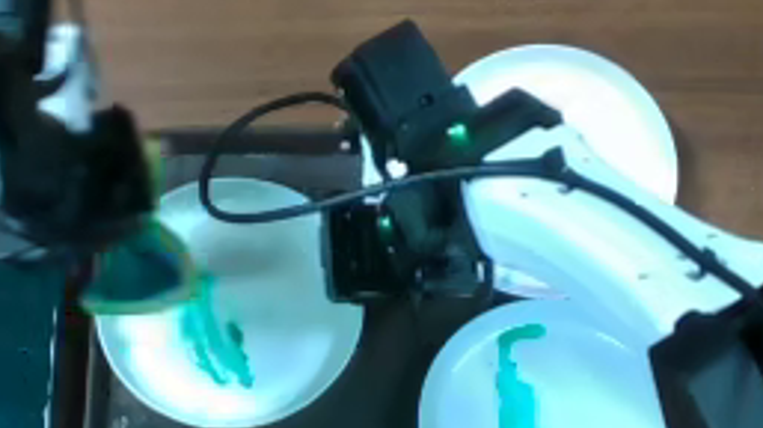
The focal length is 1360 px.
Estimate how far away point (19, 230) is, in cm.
76.1
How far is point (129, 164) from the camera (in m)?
0.75
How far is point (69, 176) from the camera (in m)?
0.72
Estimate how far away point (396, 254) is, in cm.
82.1
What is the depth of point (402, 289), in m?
0.85
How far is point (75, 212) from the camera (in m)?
0.75
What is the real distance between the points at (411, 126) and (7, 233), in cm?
23.4
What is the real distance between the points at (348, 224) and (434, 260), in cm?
7.4
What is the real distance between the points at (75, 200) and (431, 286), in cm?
23.7
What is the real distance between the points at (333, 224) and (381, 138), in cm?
9.0
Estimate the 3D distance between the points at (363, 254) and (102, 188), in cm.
17.6
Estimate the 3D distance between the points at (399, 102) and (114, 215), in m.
0.17
